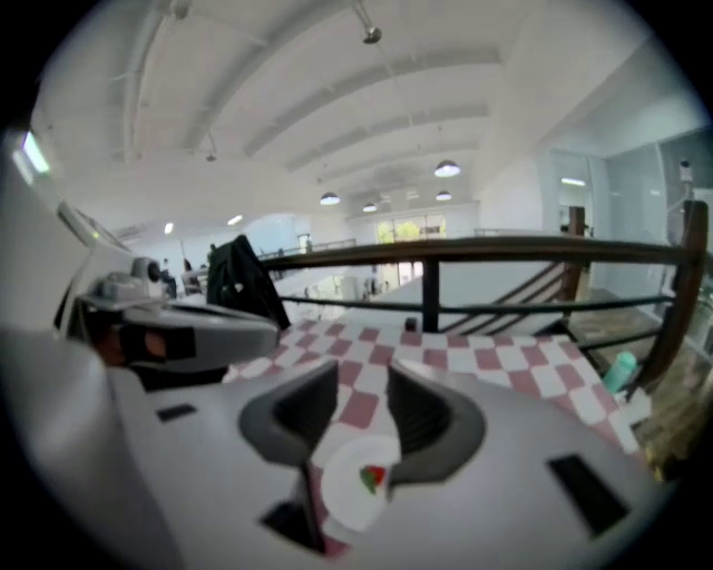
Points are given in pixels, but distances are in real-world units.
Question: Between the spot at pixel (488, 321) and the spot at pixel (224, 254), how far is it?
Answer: Around 93.4 inches

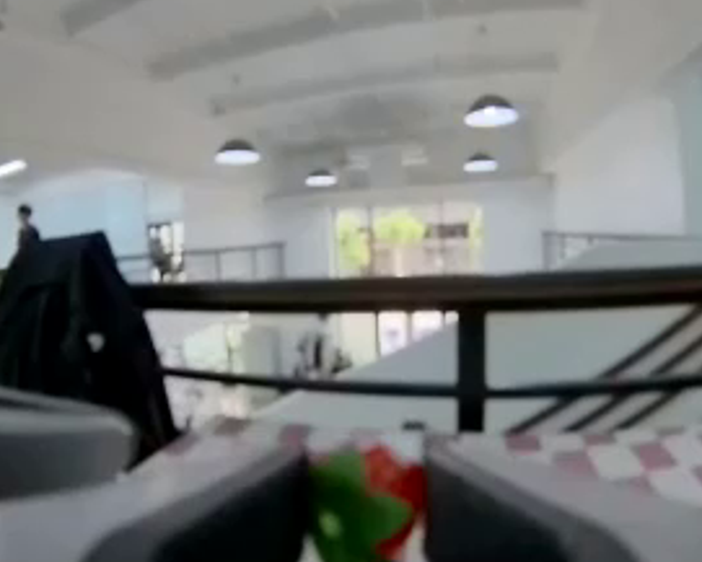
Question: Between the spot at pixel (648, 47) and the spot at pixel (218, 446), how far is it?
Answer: Around 140.5 inches

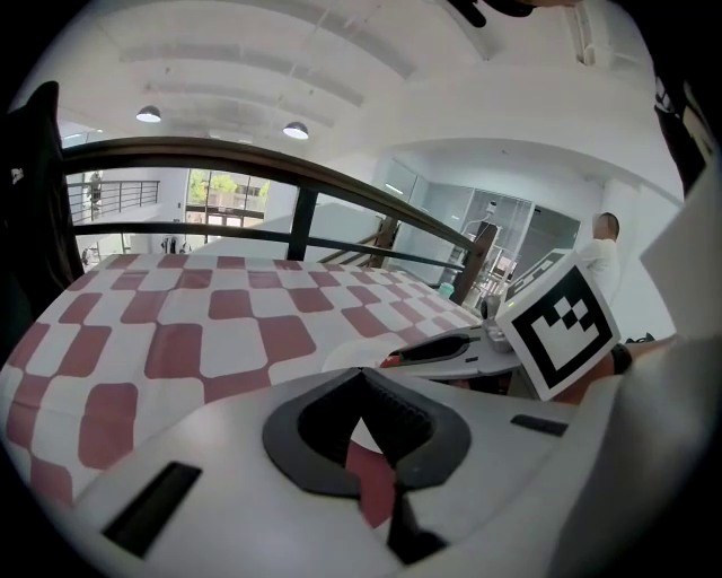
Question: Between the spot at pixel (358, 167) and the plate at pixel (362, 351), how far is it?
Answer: Around 153.0 inches

